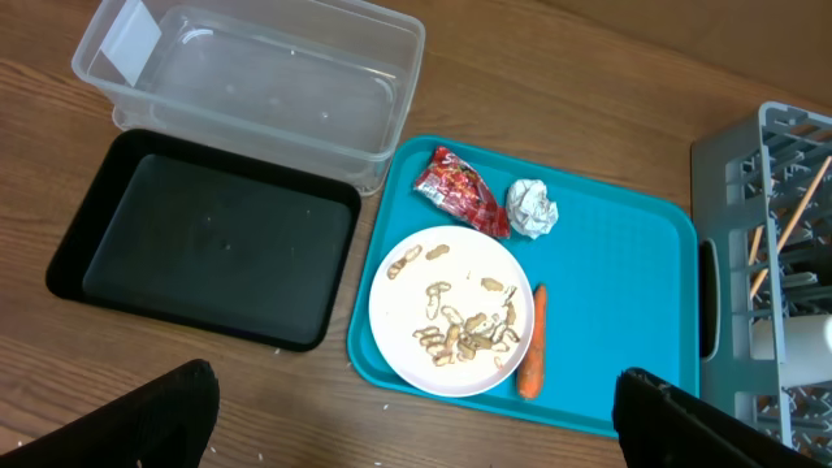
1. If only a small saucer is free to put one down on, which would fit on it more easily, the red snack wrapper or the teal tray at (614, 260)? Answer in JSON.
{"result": "the red snack wrapper"}
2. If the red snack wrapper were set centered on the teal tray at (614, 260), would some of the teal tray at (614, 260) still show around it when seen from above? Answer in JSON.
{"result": "yes"}
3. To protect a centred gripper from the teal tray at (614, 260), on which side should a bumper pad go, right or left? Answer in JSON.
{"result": "right"}
